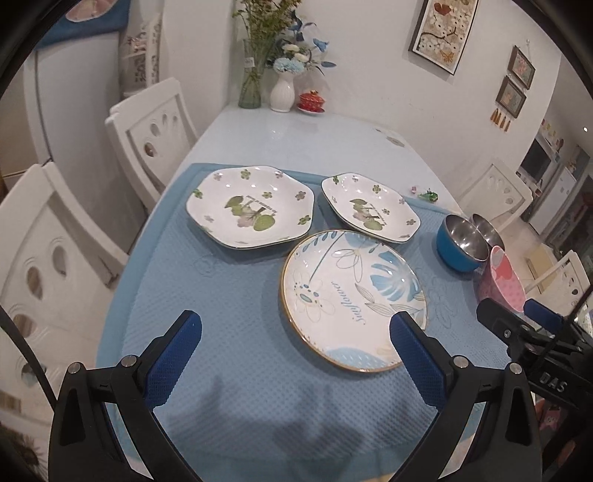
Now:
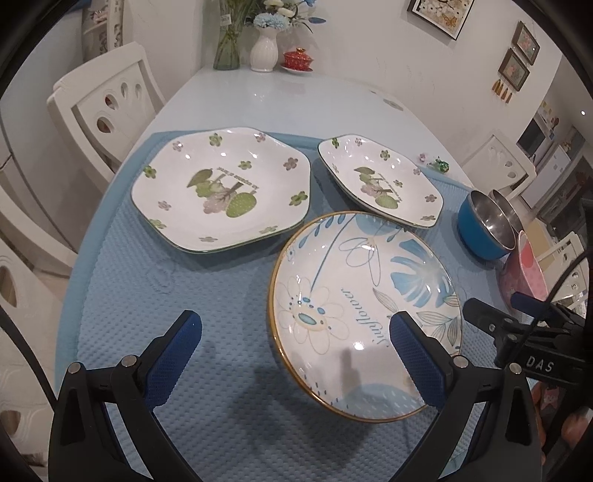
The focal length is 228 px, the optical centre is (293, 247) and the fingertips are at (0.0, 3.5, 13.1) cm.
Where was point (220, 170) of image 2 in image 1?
[249, 197]
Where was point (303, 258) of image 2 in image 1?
[305, 258]
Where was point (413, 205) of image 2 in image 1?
[395, 228]
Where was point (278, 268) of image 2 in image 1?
[287, 262]
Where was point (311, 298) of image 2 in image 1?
[309, 285]
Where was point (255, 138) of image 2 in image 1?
[275, 175]
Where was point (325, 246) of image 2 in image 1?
[321, 253]
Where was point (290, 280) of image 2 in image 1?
[295, 271]
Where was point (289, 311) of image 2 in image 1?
[294, 291]
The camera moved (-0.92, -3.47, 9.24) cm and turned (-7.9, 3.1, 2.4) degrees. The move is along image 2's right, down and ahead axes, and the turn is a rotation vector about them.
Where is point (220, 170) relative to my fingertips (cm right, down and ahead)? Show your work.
Match in image 1: (249, 197)
Lens distortion: too large to triangulate
Depth ≈ 25.1 cm
Right of the camera ≈ -8.7 cm
Down from the camera ≈ -9.2 cm
Offset = (right, down, depth) − fingertips = (-8.7, -9.2, 25.1) − (0.0, 3.5, 13.1) = (-8.7, -12.7, 12.0) cm
Between the fingers? no
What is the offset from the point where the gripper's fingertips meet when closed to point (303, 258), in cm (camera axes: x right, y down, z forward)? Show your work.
Match in image 1: (305, 258)
Lens distortion: small
Corrected for the turn = (305, 258) rotated by (7.9, -3.1, -2.4) degrees = (292, 226)
Parallax in y = 226 − 258 = -32 px
Pixels from centre = 226 − 247 = -21 px
Depth = (focal length × move down − pixels from centre × move ahead) ÷ parallax = (228 × (-3.47) − (-21) × 9.24) ÷ (-32) = (-791.16 − (-194.04)) ÷ (-32) = -597.12 ÷ (-32) = 18.7 cm
Right of the camera = (x − centre x) × depth ÷ focal length = (303 − 293) × 18.7 ÷ 228 = 0.8 cm
Down from the camera = (y − centre y) × depth ÷ focal length = (258 − 247) × 18.7 ÷ 228 = 0.9 cm
Offset = (right, down, depth) − fingertips = (0.8, 0.9, 18.7) − (0.0, 3.5, 13.1) = (0.8, -2.6, 5.6) cm
Between the fingers? no
